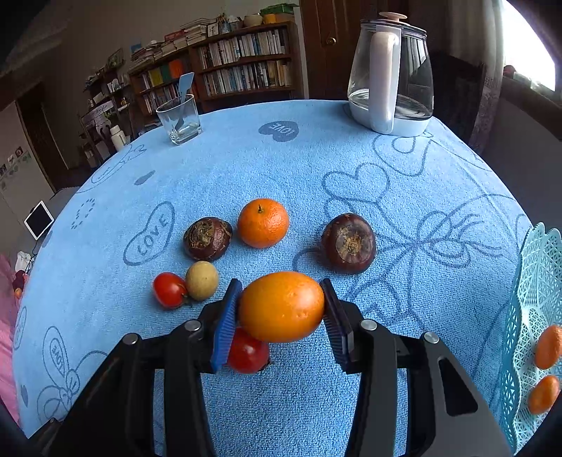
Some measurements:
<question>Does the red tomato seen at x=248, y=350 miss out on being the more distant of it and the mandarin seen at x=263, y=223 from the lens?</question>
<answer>yes</answer>
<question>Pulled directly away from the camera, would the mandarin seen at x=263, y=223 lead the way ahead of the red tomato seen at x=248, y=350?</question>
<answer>yes</answer>
